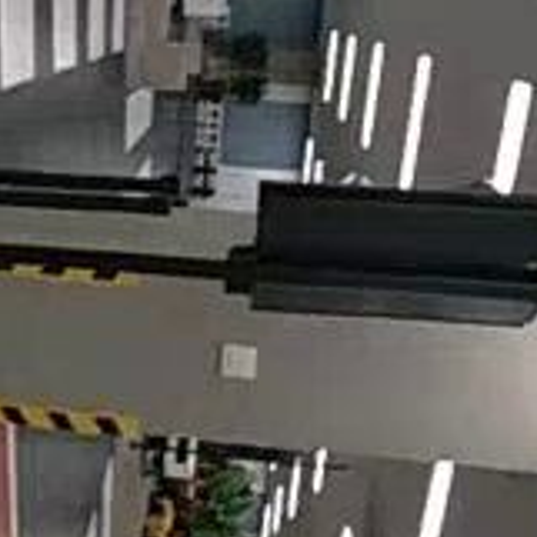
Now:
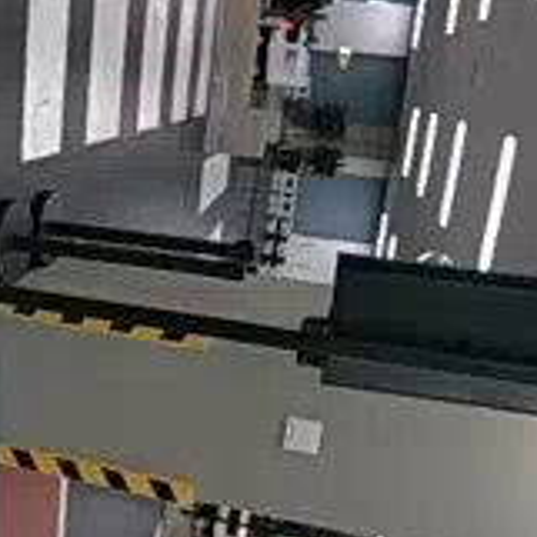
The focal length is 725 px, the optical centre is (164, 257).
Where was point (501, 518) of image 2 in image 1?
[421, 420]
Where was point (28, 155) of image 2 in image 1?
out of view
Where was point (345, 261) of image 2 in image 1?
[267, 189]
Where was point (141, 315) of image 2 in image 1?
[71, 257]
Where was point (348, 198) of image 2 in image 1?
[273, 125]
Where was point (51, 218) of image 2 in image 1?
out of view
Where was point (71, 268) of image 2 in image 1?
out of view
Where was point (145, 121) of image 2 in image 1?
[61, 60]
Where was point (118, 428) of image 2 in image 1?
[58, 371]
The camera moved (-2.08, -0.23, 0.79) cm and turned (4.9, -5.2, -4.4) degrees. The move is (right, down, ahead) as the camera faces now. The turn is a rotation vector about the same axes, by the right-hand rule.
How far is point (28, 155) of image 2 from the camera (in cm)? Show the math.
Same point in image 1: out of view, so can't triangulate
Depth: about 277.8 cm
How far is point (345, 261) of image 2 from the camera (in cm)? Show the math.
Same point in image 1: (267, 189)
Lens distortion: small
Without the rotation = (267, 189) rotated by (-4.9, 5.2, 4.4) degrees = (337, 261)
Disparity in x = 337 - 345 = -8 px, too small to triangulate
Depth: about 177.0 cm
